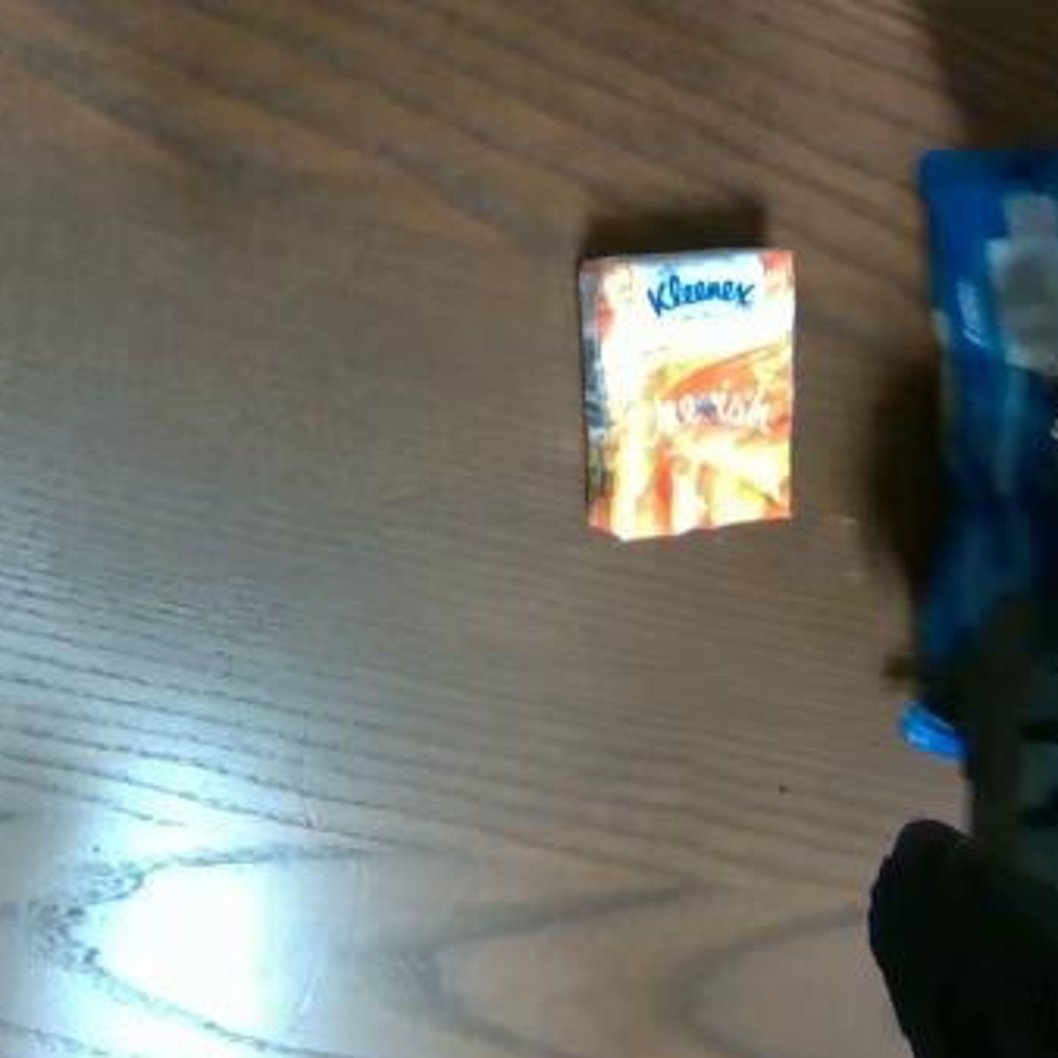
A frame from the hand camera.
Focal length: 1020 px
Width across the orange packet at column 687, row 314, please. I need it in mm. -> 55 millimetres.
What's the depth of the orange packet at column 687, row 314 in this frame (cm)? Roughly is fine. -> 26 centimetres.
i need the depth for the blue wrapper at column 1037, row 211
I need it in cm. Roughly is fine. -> 28 centimetres.
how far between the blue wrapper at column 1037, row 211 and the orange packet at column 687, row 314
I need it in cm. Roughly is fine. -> 12 centimetres.
